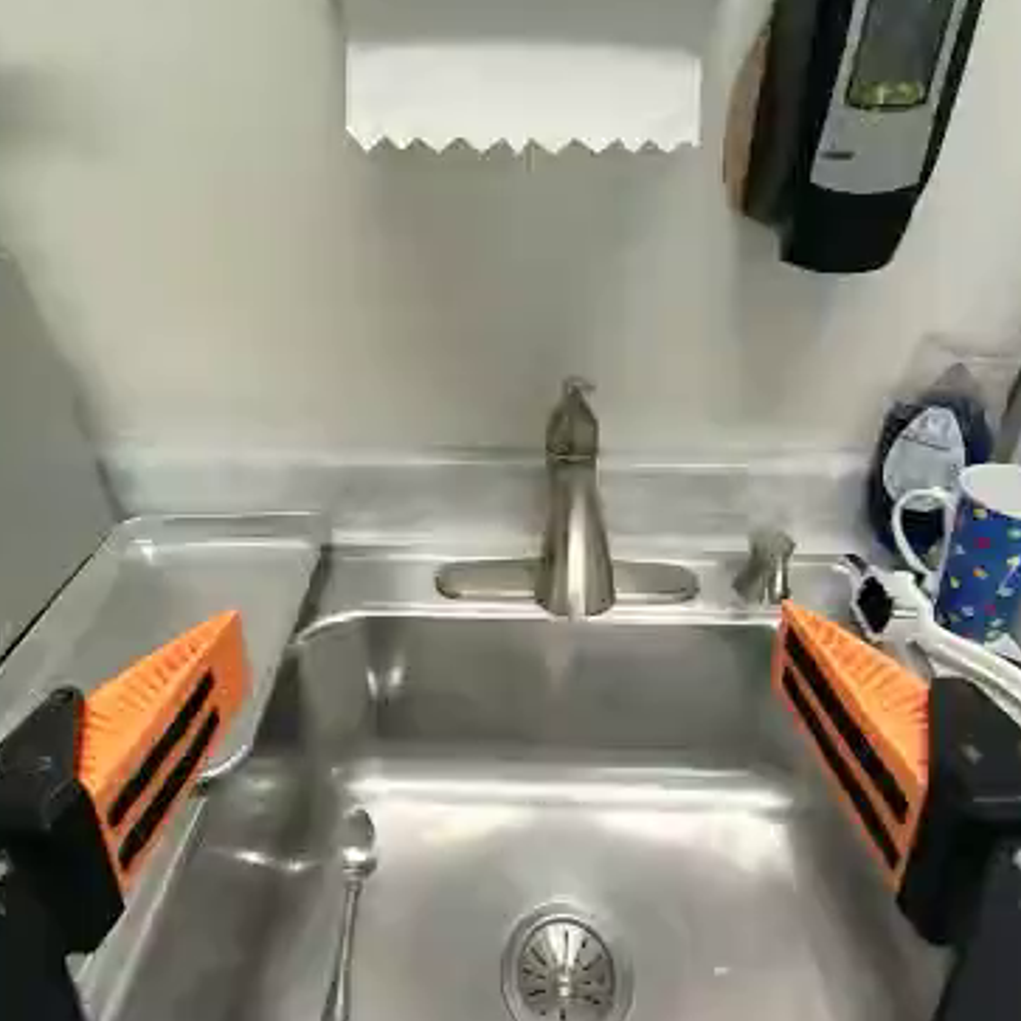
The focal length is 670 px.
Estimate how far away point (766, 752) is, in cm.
67.1
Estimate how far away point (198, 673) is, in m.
0.155
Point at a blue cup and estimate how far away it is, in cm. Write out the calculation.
Location: (1013, 513)
Opposite edges: (934, 600), (1015, 465)
Span in the image = √((1015 - 934)² + (600 - 465)²) = 157 px
Actual span ≈ 13.6 cm
Distance from the camera = focal length × actual span / span in the image = 670 × 13.6 / 157 = 58.0 cm
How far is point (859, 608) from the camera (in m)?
0.617
